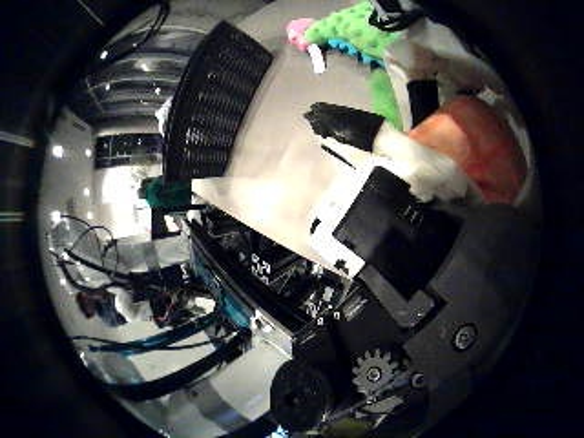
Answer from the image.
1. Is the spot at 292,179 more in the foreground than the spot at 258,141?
yes
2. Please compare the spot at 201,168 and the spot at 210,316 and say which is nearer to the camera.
Closer: the spot at 201,168
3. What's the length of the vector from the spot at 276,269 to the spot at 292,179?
I'd say 16.4 cm.
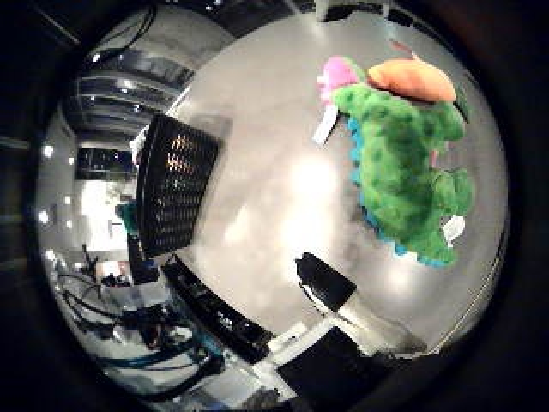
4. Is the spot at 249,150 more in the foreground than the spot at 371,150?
no
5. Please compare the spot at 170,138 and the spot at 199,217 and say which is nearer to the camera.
Closer: the spot at 170,138
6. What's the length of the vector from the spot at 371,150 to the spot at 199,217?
I'd say 35.7 cm.
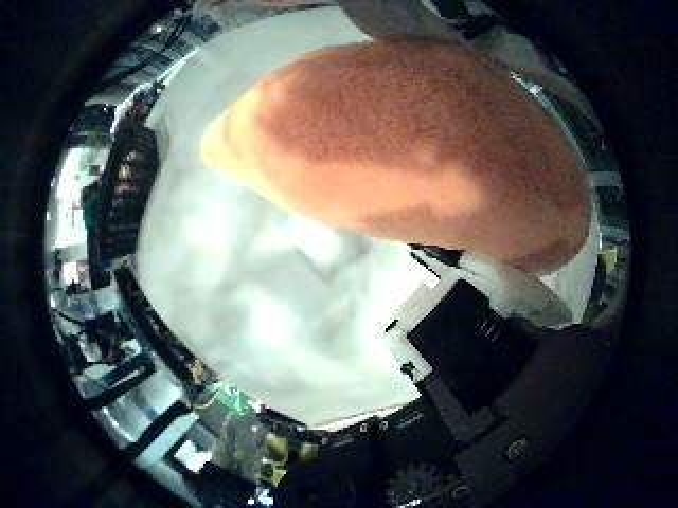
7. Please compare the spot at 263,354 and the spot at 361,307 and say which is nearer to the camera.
Closer: the spot at 361,307
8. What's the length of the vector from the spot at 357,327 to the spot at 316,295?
I'd say 6.5 cm.
